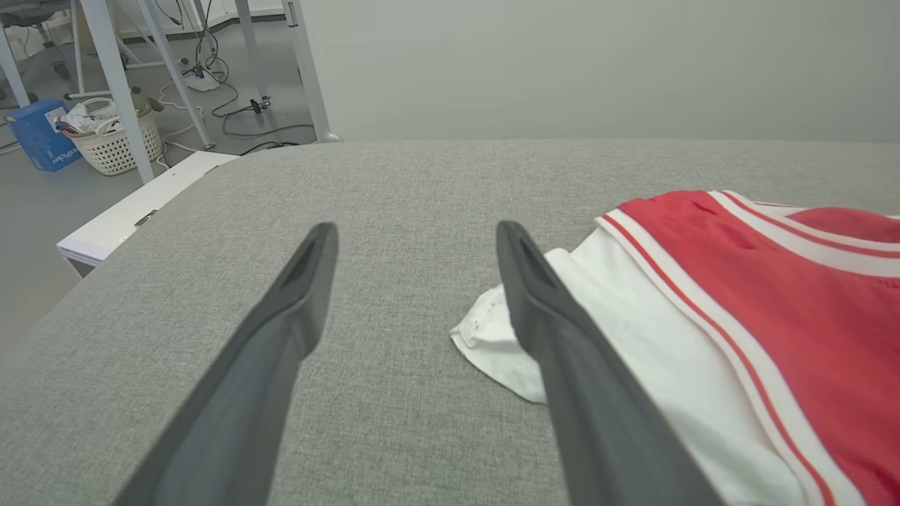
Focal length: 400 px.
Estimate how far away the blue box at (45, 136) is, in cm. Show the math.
Actual size ≈ 21.2 cm
Opposite edges: (31, 103), (60, 168)
Size in pixels = √((60 - 31)² + (168 - 103)²) = 71 px
Depth = focal length · actual size / size in pixels = 400 · 21.2 / 71 = 119.4 cm
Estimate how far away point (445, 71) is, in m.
0.584
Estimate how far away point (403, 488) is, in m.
0.153
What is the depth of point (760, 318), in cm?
17.7
